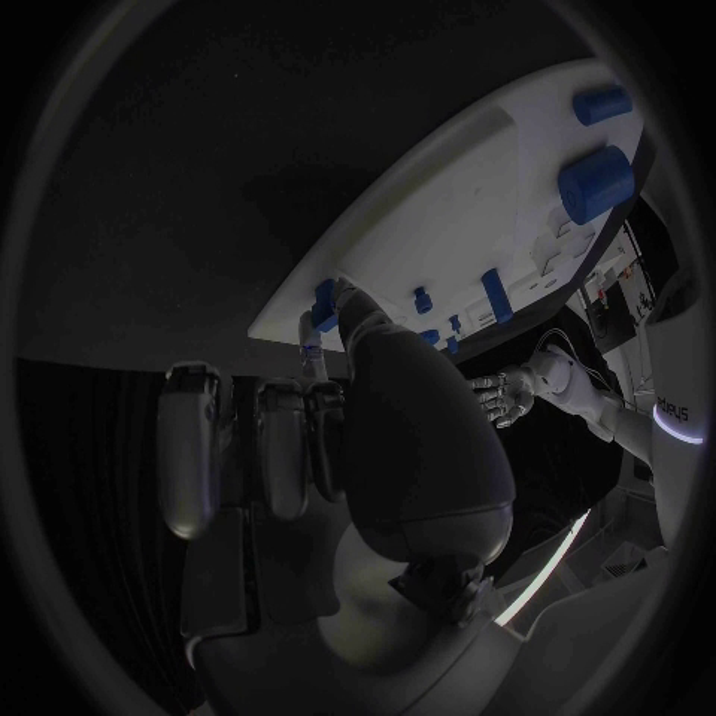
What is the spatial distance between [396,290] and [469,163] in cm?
8.7

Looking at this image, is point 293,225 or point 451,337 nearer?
point 293,225

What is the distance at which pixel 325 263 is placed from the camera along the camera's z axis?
124 millimetres

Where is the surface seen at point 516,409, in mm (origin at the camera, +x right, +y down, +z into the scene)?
(362, 93, 350)

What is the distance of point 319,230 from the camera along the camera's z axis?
10.8 centimetres

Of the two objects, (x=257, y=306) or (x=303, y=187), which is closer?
(x=303, y=187)

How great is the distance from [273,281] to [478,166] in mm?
135

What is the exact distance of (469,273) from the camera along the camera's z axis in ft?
0.47

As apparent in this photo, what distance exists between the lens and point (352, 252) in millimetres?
101

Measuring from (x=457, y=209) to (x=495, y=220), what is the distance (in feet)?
0.12

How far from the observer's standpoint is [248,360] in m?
0.23

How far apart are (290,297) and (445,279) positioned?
0.12 m

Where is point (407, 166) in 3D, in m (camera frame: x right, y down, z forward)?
(0.026, -0.072, 0.076)

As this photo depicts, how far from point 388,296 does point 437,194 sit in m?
0.08

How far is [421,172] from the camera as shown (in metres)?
0.07

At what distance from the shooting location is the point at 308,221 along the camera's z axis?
0.10m

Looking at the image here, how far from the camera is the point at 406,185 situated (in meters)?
0.08

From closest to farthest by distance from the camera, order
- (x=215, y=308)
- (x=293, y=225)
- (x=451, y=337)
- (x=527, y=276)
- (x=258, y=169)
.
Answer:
(x=258, y=169) < (x=293, y=225) < (x=215, y=308) < (x=527, y=276) < (x=451, y=337)

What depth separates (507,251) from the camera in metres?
0.12

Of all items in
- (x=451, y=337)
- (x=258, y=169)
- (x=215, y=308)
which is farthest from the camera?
(x=451, y=337)

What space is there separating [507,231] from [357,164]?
110mm

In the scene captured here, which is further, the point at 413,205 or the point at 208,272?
the point at 208,272

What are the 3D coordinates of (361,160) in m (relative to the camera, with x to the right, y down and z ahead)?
(0.004, -0.074, 0.077)
